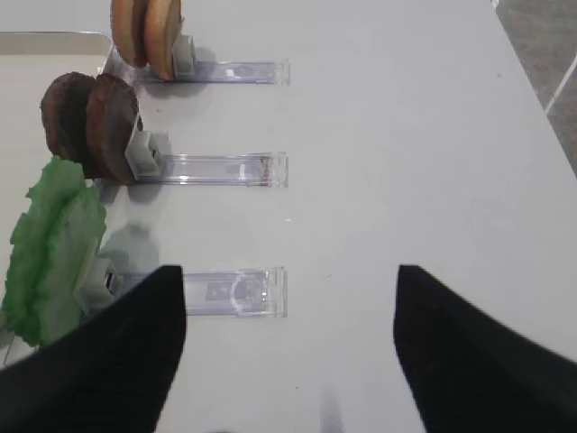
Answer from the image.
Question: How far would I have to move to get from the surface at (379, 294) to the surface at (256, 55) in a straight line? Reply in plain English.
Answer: About 307 mm, straight-line.

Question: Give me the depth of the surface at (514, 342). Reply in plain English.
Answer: Close to 80 mm.

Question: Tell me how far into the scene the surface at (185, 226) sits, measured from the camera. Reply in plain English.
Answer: Looks like 353 mm.

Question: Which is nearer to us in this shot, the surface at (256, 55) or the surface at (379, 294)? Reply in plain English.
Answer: I'd say the surface at (379, 294).

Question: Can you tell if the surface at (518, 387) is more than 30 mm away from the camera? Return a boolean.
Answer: True

